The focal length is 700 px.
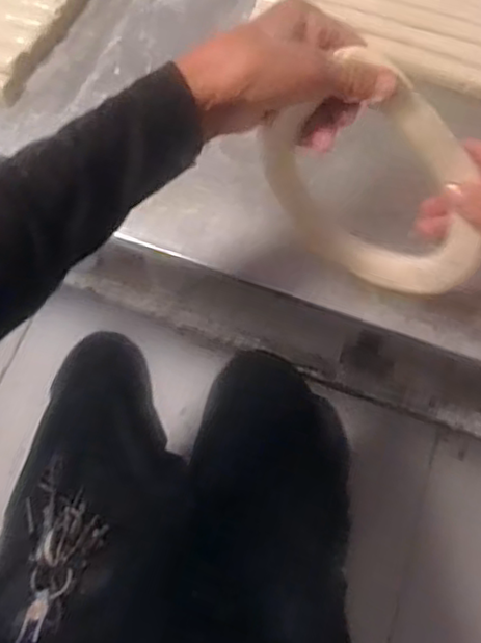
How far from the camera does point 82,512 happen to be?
0.732 m

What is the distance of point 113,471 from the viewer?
76.5 centimetres

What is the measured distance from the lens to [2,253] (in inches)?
14.55

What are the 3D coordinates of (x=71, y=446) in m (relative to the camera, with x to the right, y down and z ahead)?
(-0.176, 0.124, 0.776)

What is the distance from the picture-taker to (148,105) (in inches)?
14.53

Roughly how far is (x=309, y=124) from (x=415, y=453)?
3.378ft

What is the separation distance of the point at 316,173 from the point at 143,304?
1.389 feet

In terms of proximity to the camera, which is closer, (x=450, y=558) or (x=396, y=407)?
(x=396, y=407)

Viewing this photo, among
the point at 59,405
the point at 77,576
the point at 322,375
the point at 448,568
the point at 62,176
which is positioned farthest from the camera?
the point at 448,568

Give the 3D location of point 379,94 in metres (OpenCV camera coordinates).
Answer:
(0.086, -0.140, 0.410)

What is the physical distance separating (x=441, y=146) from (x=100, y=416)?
0.516 meters

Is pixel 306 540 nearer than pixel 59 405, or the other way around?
pixel 306 540

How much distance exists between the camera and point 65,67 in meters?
0.663

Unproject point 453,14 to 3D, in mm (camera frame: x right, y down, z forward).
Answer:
(210, -301, 636)

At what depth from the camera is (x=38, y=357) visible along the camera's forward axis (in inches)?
56.40

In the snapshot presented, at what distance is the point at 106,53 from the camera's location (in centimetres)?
67.0

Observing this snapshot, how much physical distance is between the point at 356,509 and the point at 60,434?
0.731 meters

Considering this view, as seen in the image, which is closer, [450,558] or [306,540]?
[306,540]

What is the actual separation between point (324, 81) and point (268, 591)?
1.570ft

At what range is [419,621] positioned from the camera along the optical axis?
130.3 centimetres

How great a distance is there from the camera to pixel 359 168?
2.042 ft

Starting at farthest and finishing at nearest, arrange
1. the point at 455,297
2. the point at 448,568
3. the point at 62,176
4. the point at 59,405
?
1. the point at 448,568
2. the point at 59,405
3. the point at 455,297
4. the point at 62,176

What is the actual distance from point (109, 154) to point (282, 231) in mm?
245
